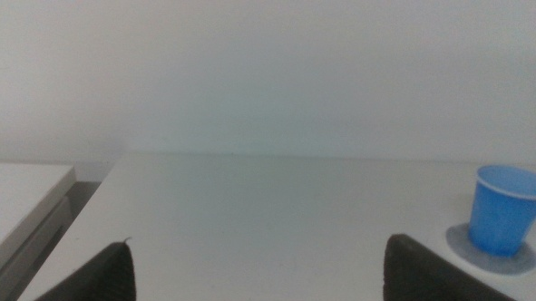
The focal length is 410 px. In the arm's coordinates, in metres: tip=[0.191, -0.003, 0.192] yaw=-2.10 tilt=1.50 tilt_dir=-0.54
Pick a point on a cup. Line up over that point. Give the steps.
Cup: at (502, 210)
Spot straight below the gripper: below the image
Offset right in the image ≈ 0.253 m
Offset up in the image ≈ 0.239 m
Image right, in the arm's axes = (cos(yaw), sin(yaw)) = (cos(-2.10), sin(-2.10)) = (-0.505, -0.863)
Image up, in the arm's axes = (-sin(yaw), cos(yaw)) = (0.863, -0.505)
Move = offset right × image right + offset up × image up = 0.253 × (-0.505, -0.863) + 0.239 × (0.863, -0.505) = (0.078, -0.339) m
New position = tip + move = (0.191, -0.003) + (0.078, -0.339) = (0.269, -0.342) m
Distance to move = √(0.078² + (-0.339)²) = 0.348 m
Lined up to begin with (within 0.02 m)? 0.348 ≥ 0.02, so no
